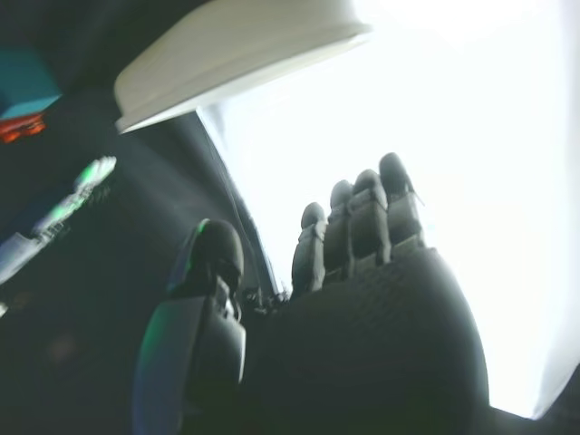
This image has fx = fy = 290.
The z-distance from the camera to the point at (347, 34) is 152 mm.
